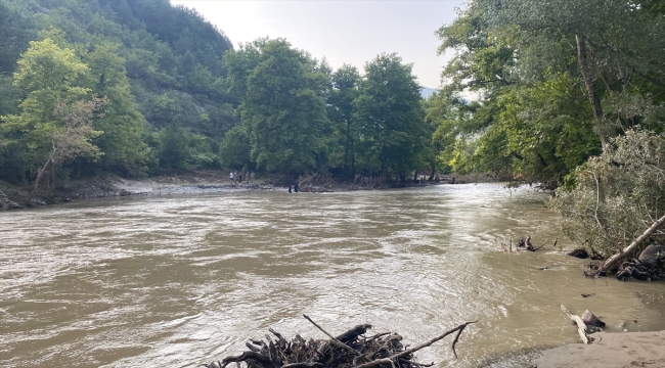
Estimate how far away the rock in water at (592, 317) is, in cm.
625.0
